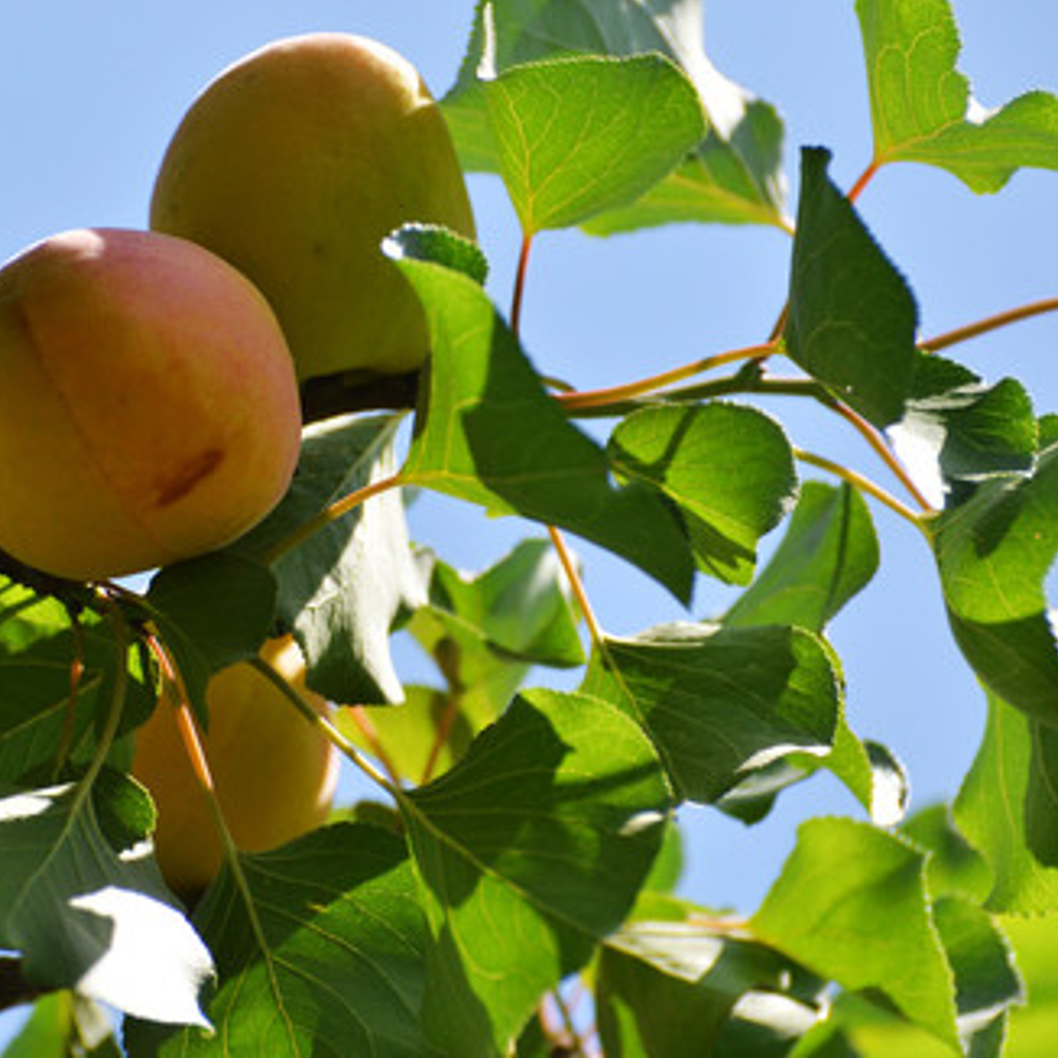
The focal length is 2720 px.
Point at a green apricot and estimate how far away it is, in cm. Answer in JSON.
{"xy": [319, 193], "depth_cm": 38.2}
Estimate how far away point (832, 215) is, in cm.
35.8
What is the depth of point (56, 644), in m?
0.377
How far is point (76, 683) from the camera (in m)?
0.372
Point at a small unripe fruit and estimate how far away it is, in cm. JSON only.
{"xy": [115, 404], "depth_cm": 33.2}
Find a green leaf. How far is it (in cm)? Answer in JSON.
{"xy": [517, 430], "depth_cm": 33.8}
